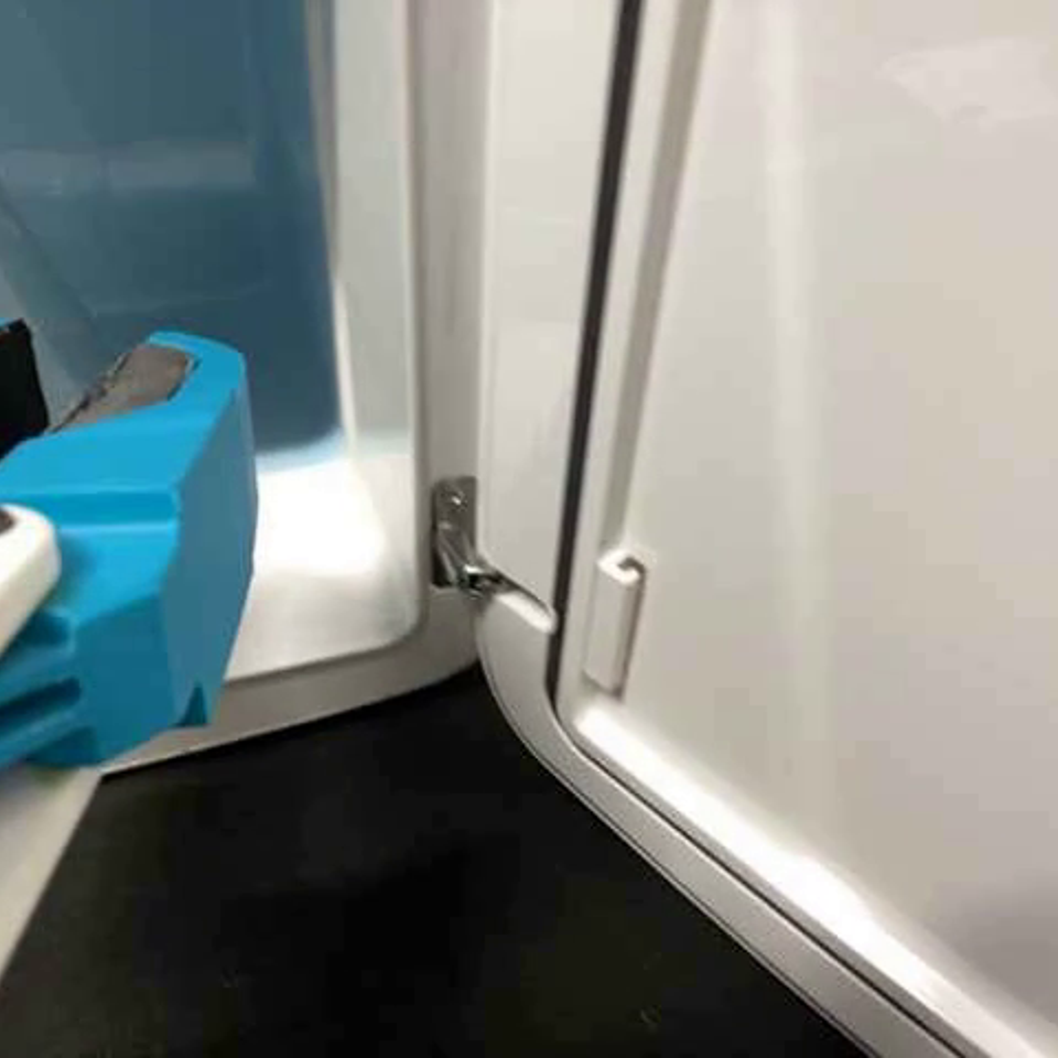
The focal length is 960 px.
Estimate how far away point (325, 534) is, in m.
0.278
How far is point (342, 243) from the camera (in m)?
0.247
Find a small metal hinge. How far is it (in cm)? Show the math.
Pixel: (463, 571)
Edge pixels: (439, 484), (477, 596)
Span in the image = √((477 − 439)² + (596 − 484)²) = 118 px
Physical span ≈ 2.8 cm
Distance = focal length × physical span / span in the image = 960 × 2.8 / 118 = 22.8 cm
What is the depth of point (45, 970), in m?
0.207
